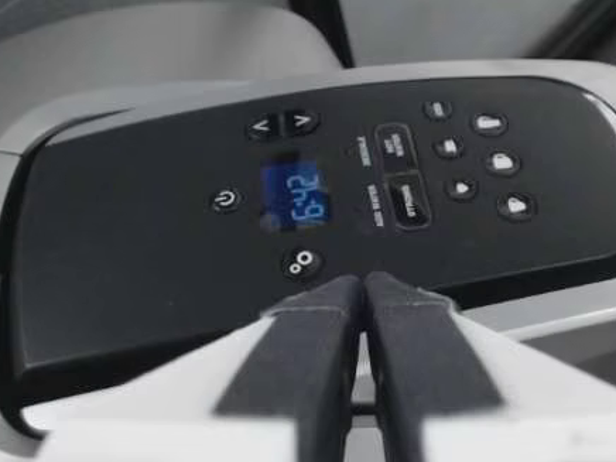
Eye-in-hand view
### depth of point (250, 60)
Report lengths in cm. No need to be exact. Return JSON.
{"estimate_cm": 31}

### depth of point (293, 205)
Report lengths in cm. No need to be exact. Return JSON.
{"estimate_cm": 25}

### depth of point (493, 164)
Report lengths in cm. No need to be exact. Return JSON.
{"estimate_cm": 25}

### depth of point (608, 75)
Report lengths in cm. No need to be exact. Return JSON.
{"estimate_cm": 28}

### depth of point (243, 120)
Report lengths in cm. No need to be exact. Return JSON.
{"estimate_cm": 27}

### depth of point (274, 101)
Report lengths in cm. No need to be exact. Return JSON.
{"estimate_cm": 27}

